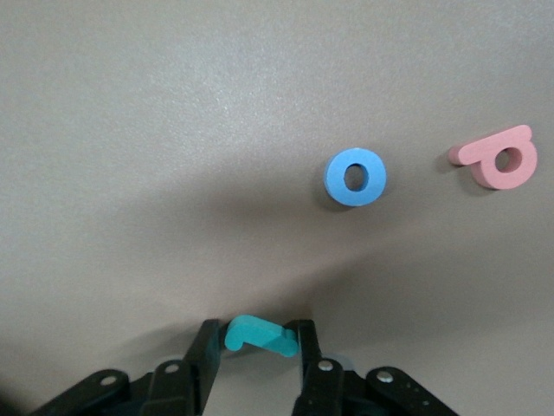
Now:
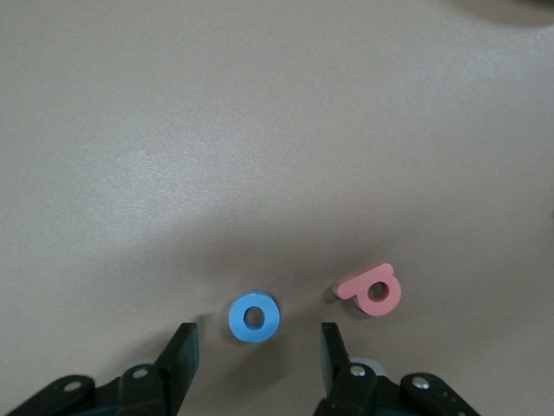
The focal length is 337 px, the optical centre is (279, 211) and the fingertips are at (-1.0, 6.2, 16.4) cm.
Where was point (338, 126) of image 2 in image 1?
out of view
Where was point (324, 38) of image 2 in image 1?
out of view
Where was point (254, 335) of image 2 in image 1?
[355, 198]
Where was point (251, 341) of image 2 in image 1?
[351, 204]
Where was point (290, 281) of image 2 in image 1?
[398, 142]
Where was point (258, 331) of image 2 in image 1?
[360, 193]
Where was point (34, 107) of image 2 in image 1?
out of view
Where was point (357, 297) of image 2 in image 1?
[482, 164]
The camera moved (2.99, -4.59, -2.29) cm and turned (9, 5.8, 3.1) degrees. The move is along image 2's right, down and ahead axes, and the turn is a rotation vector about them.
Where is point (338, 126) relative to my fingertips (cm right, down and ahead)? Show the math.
Same point in image 1: out of view, so can't triangulate
Depth ≈ 18.0 cm
Right of the camera = (x − centre x) × depth ÷ focal length = (338 − 279) × 18.0 ÷ 337 = 3.2 cm
Down from the camera = (y − centre y) × depth ÷ focal length = (126 − 211) × 18.0 ÷ 337 = -4.5 cm
From the fingertips = (right, down, depth) − fingertips = (3.2, -4.5, 18.0) − (-1.0, 6.2, 16.4) = (4.2, -10.7, 1.6) cm
If I closed now, would that point be between the fingertips? no
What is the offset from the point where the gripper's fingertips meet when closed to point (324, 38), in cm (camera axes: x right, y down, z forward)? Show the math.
Same point in image 1: out of view, so can't triangulate
Depth ≈ 18.0 cm
Right of the camera = (x − centre x) × depth ÷ focal length = (324 − 279) × 18.0 ÷ 337 = 2.4 cm
Down from the camera = (y − centre y) × depth ÷ focal length = (38 − 211) × 18.0 ÷ 337 = -9.2 cm
From the fingertips = (right, down, depth) − fingertips = (2.4, -9.2, 18.0) − (-1.0, 6.2, 16.4) = (3.4, -15.4, 1.6) cm
If I closed now, would that point be between the fingertips? no
